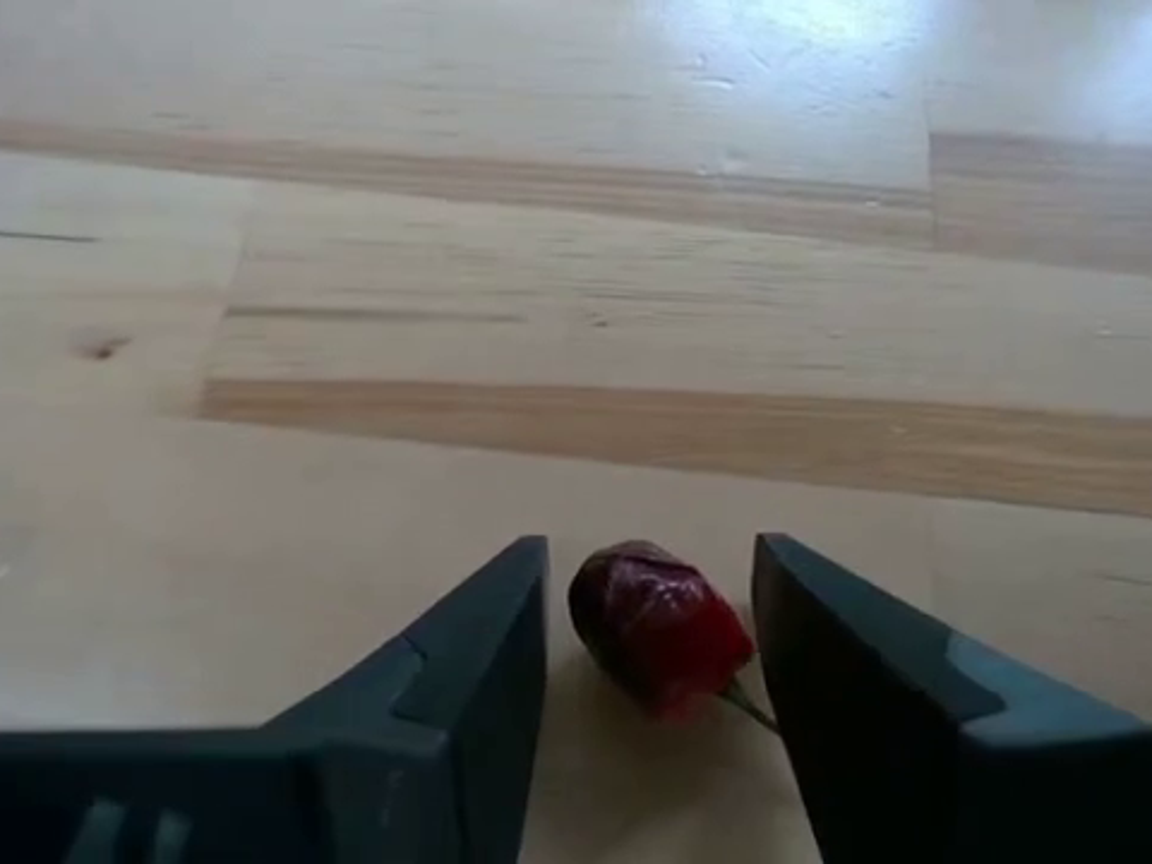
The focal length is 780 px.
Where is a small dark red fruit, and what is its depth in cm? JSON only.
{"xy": [656, 622], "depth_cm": 9.6}
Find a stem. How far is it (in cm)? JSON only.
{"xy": [730, 694], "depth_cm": 10.7}
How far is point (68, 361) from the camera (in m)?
0.12
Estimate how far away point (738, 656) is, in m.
0.10
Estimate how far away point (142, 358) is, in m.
0.12
